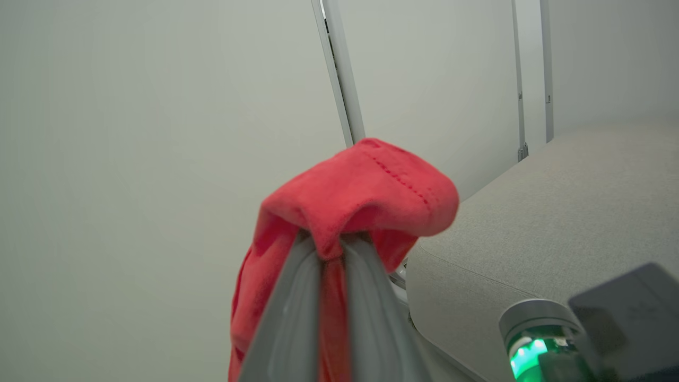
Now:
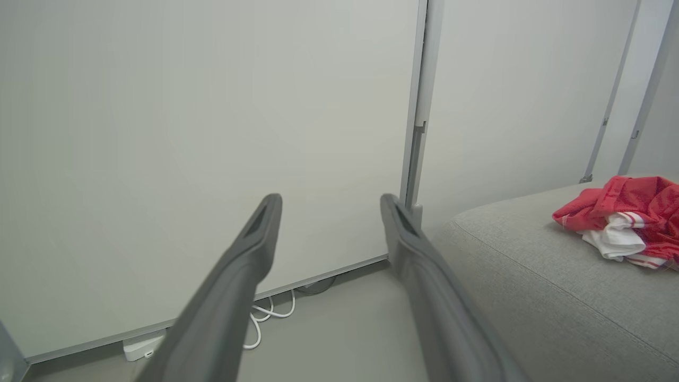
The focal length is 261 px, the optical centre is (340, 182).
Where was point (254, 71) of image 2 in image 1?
[186, 166]
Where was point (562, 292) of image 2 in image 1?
[524, 292]
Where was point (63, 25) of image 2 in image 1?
out of view
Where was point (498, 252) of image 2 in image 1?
[463, 267]
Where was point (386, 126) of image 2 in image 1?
hidden
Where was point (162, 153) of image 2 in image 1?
[113, 278]
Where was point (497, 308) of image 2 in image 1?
[478, 320]
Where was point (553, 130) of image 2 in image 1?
[479, 119]
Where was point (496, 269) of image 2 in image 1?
[466, 283]
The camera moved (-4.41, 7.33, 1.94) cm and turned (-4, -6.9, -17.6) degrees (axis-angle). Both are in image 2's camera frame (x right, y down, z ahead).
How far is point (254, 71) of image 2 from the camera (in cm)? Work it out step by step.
In image 1: (186, 166)
Lens distortion: small
With the camera's turn undone = (186, 166) rotated by (4, 6.9, 17.6) degrees = (238, 110)
Shift in y = 110 - 71 = 39 px
Pixels from centre = 110 - 182 = -72 px
Depth = (focal length * move down - pixels from centre * move ahead) / shift = (261 * 7.33 - (-72) * 1.94) / 39 = (1913.13 - (-139.68)) / 39 = 2052.81 / 39 = 52.6 cm
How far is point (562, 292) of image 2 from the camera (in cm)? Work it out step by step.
In image 1: (524, 292)
Lens distortion: small
With the camera's turn undone = (524, 292) rotated by (4, 6.9, 17.6) degrees = (524, 337)
Shift in y = 337 - 292 = 45 px
Pixels from centre = 337 - 182 = 155 px
Depth = (focal length * move down - pixels from centre * move ahead) / shift = (261 * 7.33 - 155 * 1.94) / 45 = (1913.13 - 300.7) / 45 = 1612.43 / 45 = 35.8 cm
